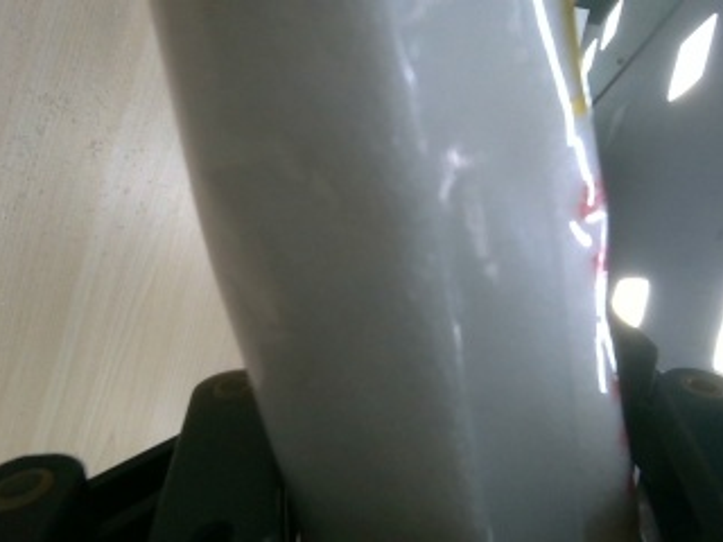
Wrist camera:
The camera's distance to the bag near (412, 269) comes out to 0.057 meters.
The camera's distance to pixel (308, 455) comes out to 0.064 meters.
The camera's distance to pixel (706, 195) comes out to 2.002 meters.
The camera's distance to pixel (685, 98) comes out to 2.130 meters.
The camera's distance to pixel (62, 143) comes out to 0.200 meters.
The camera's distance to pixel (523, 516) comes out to 0.062 meters.
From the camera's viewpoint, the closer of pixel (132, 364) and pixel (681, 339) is pixel (132, 364).
